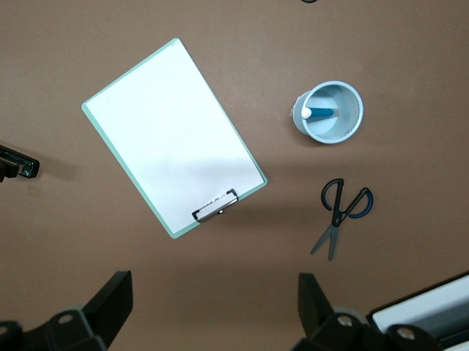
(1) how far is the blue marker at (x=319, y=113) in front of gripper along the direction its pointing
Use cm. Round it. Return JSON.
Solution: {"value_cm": 31}
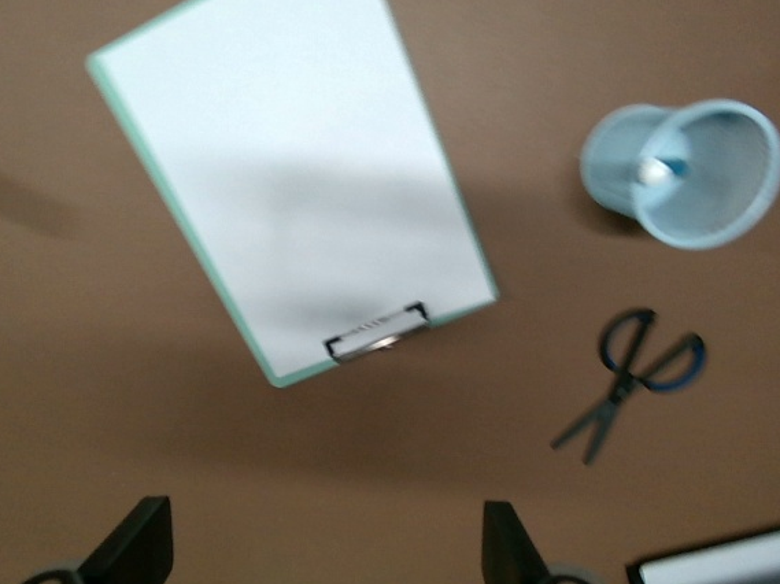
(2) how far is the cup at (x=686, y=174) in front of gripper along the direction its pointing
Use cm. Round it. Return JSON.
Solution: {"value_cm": 26}
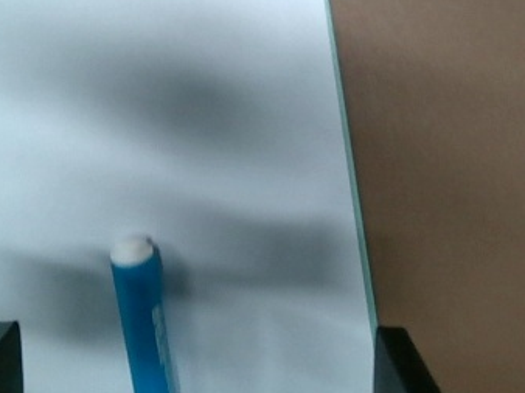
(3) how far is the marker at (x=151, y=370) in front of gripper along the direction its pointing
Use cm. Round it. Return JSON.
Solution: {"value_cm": 5}
